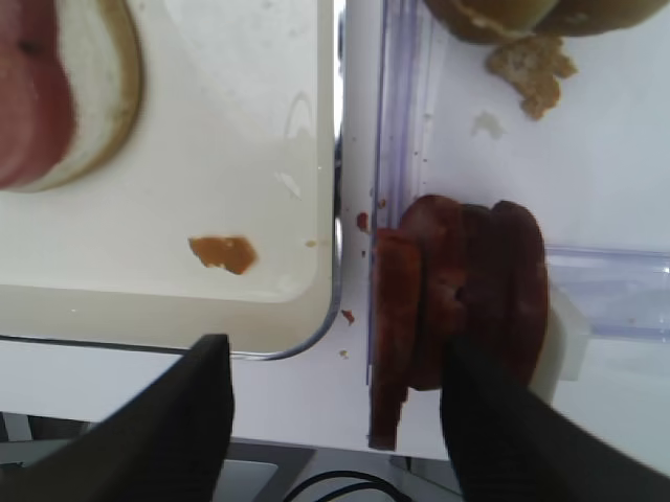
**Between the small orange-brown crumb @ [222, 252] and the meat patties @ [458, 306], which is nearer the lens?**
The meat patties, by the look of it.

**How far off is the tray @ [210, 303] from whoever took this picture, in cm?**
I'd say 20.6 centimeters.

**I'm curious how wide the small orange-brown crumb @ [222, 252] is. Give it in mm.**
Close to 13 millimeters.

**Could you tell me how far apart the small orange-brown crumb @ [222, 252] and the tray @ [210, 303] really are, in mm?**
~23 millimeters

